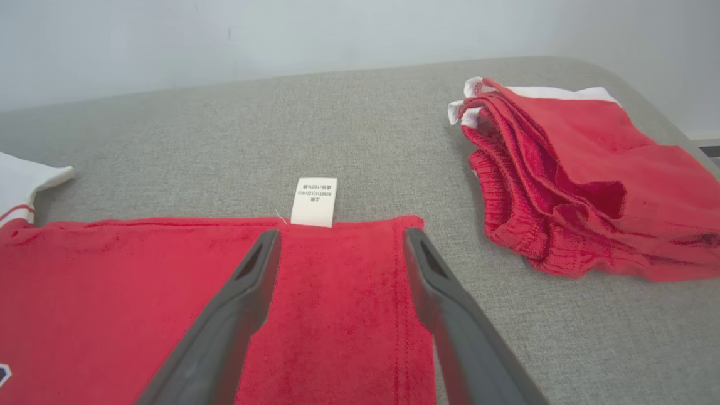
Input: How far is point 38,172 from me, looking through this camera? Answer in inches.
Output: 9
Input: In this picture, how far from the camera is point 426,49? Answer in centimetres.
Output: 51
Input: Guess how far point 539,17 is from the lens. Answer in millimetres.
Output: 483
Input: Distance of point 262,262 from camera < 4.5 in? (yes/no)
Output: Yes.
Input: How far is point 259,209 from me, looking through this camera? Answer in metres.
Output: 0.21
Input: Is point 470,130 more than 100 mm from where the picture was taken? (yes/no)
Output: Yes.
